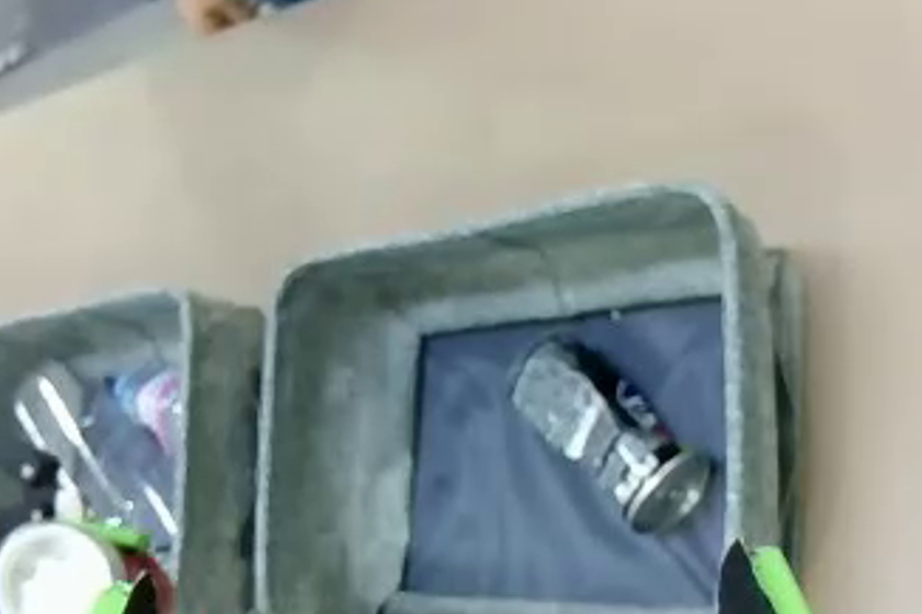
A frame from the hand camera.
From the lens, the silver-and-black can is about 52.9 cm away.
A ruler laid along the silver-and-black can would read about 11.9 cm.
